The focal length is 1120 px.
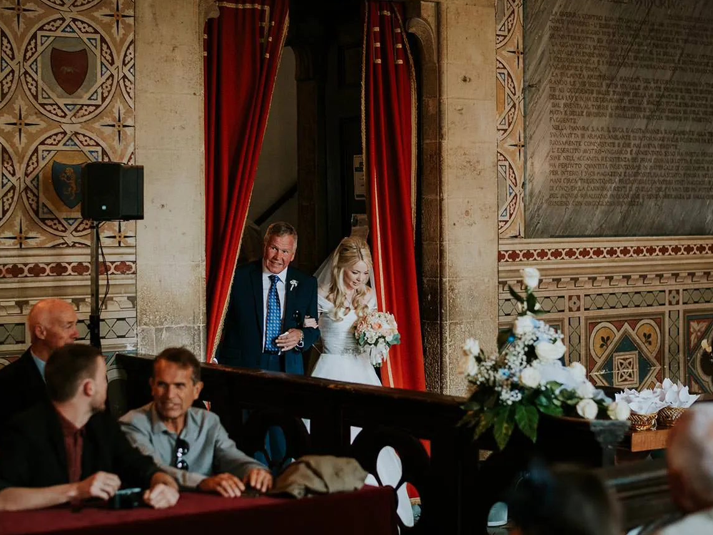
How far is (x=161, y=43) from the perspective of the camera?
259 inches

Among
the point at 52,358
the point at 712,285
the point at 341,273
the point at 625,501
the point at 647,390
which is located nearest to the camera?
the point at 625,501

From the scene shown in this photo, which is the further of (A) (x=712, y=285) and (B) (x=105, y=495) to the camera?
(A) (x=712, y=285)

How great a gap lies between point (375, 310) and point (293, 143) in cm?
365

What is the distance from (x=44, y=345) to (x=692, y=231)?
18.2ft

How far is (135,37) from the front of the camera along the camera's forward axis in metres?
6.51

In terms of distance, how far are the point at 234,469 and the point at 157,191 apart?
2854 mm

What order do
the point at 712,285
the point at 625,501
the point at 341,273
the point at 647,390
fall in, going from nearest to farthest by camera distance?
the point at 625,501
the point at 647,390
the point at 341,273
the point at 712,285

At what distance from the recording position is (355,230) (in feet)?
28.9

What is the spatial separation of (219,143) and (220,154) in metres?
0.07

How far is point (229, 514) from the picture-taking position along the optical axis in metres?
3.44

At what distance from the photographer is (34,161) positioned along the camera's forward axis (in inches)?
246

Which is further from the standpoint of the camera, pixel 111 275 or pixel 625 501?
pixel 111 275

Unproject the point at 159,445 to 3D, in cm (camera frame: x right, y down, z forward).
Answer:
(-74, 66, 416)

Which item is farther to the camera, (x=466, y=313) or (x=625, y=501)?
(x=466, y=313)

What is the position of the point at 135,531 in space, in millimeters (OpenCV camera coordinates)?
(-647, 772, 3261)

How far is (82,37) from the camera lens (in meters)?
6.37

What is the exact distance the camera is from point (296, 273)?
678cm

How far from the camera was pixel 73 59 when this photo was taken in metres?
6.35

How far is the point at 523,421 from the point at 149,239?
311 cm

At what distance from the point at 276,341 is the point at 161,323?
0.68 meters

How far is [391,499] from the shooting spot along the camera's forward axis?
3818 mm

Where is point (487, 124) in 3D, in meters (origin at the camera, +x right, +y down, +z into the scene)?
(0.91, -0.99, 7.78)
